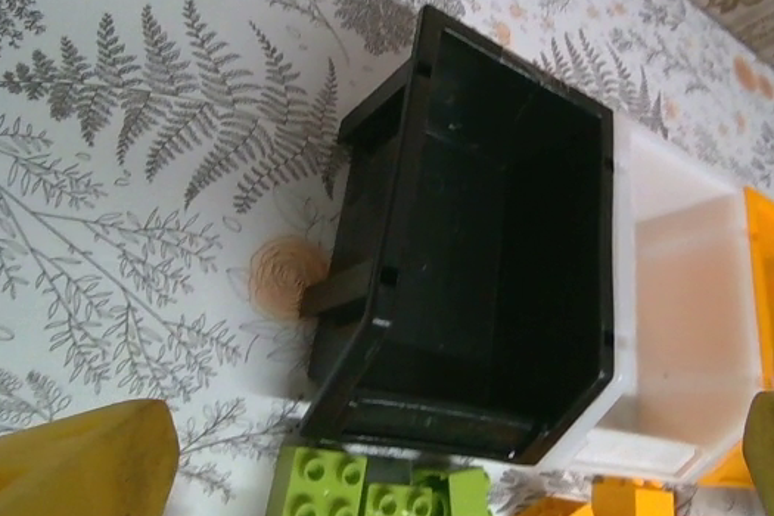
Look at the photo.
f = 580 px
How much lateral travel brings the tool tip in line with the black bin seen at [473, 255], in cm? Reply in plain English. To line the gripper up with the black bin seen at [473, 255], it needs to move 1 centimeter to the right.
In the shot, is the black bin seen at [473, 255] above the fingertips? Yes.
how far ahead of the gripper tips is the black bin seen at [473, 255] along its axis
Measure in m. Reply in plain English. The forward distance from the fingertips along the gripper's axis to the black bin seen at [473, 255] is 0.21 meters.
